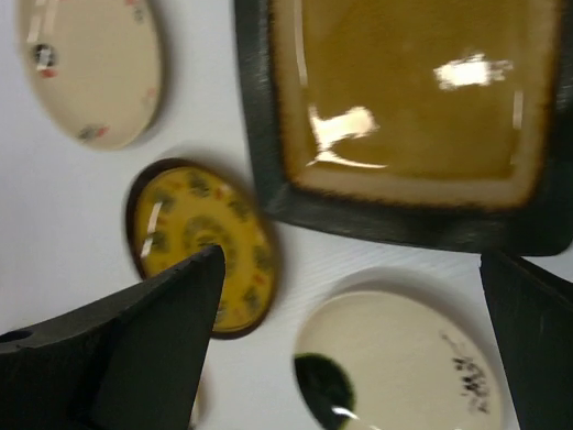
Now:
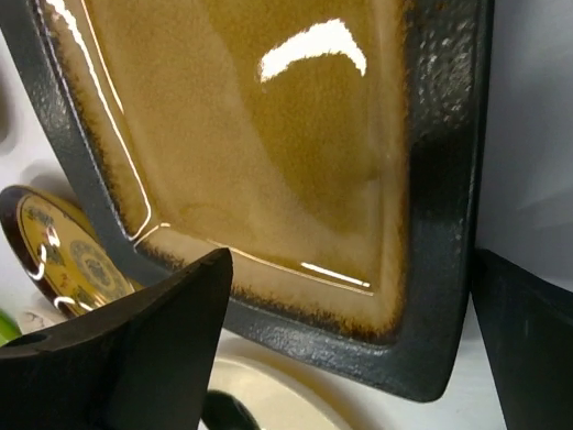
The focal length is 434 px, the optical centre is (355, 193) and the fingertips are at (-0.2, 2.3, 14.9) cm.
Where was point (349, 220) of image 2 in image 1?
[494, 130]
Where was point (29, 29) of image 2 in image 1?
[255, 6]
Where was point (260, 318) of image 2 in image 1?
[409, 221]
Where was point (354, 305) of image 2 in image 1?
[494, 191]
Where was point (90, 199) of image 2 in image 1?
[259, 144]
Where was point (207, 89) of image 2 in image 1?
[387, 41]
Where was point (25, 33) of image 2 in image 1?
[251, 9]
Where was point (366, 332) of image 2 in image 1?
[505, 208]
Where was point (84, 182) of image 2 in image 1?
[258, 128]
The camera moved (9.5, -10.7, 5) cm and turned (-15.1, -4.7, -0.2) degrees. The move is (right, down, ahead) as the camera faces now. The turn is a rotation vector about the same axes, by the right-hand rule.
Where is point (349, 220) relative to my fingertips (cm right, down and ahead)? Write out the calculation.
Match in image 1: (494, 130)
Lens distortion: small
Corrected for the turn = (494, 130) rotated by (15.1, 4.7, 0.2) degrees = (548, 2)
Shift in y = 2 - 220 = -218 px
Pixels from centre = 2 - 193 = -191 px
Depth = (focal length * move down - pixels from centre * move ahead) / shift = (434 * (-10.7) - (-191) * 5) / (-218) = (-4643.8 - (-955)) / (-218) = -3688.8 / (-218) = 16.9 cm
Right of the camera = (x - centre x) * depth / focal length = (349 - 355) * 16.9 / 434 = -0.2 cm
Down from the camera = (y - centre y) * depth / focal length = (220 - 193) * 16.9 / 434 = 1.1 cm
From the fingertips = (right, down, depth) - fingertips = (-0.2, 1.1, 16.9) - (-0.2, 2.3, 14.9) = (0.0, -1.2, 2.0) cm
Between the fingers? no
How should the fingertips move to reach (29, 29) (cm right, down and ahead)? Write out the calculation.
Match in image 1: (255, 6)
Lens distortion: small
Corrected for the turn = (255, 6) rotated by (15.1, 4.7, 0.2) degrees = (279, -146)
Shift in x = 279 - 29 = 250 px
Pixels from centre = 279 - 355 = -76 px
Depth = (focal length * move right - pixels from centre * move ahead) / shift = (434 * 9.5 - (-76) * 5) / 250 = (4123 - (-380)) / 250 = 4503 / 250 = 18.0 cm
Right of the camera ≈ -13.7 cm
Down from the camera ≈ -6.9 cm
From the fingertips = (right, down, depth) - fingertips = (-13.7, -6.9, 18.0) - (-0.2, 2.3, 14.9) = (-13.5, -9.2, 3.1) cm
Between the fingers? no
